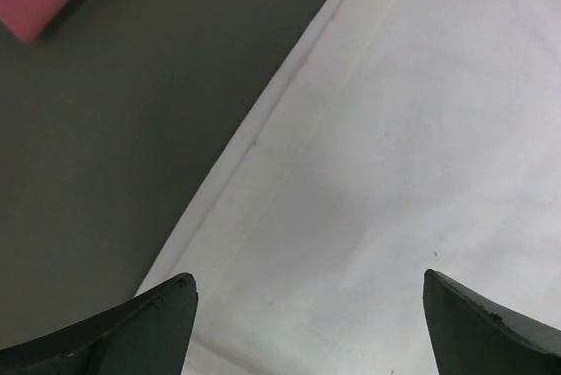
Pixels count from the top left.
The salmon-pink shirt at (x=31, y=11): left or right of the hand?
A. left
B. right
A. left
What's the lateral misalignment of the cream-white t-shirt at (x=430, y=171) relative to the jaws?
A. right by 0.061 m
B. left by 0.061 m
A. right by 0.061 m
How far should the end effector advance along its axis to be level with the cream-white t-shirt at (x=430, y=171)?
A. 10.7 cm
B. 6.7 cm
B. 6.7 cm
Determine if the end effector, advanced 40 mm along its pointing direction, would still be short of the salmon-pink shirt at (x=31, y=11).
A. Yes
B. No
A. Yes
